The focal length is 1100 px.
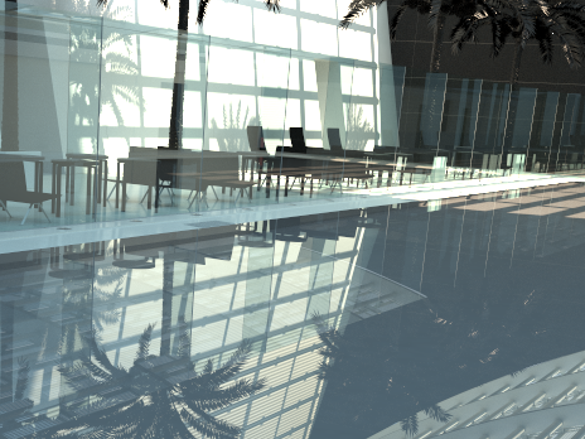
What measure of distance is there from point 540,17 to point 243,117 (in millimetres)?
19615

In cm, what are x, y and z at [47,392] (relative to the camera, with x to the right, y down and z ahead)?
(-144, 100, 635)

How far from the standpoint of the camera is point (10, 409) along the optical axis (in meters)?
5.94

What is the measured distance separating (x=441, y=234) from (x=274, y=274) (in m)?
6.10

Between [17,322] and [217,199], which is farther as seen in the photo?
[217,199]

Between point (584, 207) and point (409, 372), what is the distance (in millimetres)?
18649

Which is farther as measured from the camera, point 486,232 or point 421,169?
point 421,169

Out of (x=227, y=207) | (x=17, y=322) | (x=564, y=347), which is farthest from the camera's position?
(x=227, y=207)

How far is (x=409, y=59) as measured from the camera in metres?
42.8

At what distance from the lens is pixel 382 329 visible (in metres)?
9.21

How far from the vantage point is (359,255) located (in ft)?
46.2

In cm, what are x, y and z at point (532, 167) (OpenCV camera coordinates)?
(744, -149, 3650)

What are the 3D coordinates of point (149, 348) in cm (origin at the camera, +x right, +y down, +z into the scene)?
(-101, 90, 778)

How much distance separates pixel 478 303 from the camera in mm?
10972

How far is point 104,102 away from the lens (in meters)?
15.2

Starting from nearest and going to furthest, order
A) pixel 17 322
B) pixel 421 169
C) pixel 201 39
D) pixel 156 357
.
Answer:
1. pixel 156 357
2. pixel 17 322
3. pixel 201 39
4. pixel 421 169

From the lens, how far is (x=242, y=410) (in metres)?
6.33

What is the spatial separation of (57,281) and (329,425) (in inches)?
192

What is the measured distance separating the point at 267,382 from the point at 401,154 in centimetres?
1901

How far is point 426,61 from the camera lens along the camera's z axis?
42509mm

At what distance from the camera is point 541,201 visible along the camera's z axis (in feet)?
87.3

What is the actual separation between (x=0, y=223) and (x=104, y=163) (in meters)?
2.27

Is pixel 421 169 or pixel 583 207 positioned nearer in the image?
pixel 583 207
